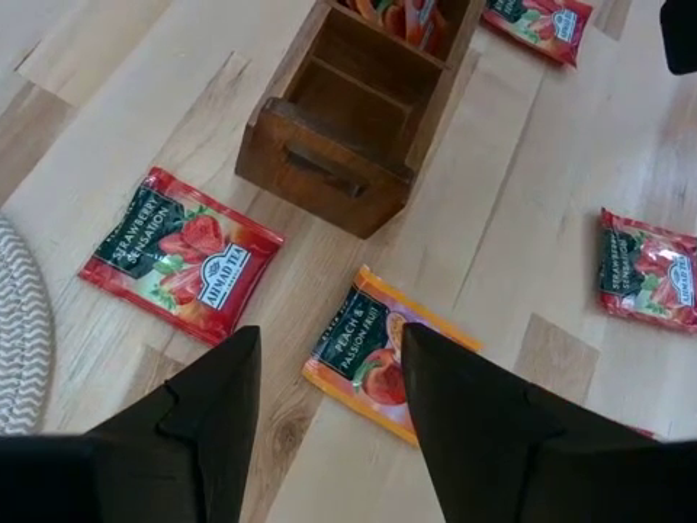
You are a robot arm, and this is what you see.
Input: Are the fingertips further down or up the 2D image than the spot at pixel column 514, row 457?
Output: The fingertips are further up in the 2D image.
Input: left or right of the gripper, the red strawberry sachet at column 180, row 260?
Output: Should be left.
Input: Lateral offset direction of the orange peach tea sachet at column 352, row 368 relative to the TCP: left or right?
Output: Right.
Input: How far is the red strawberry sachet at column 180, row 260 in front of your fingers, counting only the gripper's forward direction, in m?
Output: Still 0.114 m.
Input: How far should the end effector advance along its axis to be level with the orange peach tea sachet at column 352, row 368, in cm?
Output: About 10.1 cm.
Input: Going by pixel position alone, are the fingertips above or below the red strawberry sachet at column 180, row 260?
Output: In the photo, the fingertips are below the red strawberry sachet at column 180, row 260.
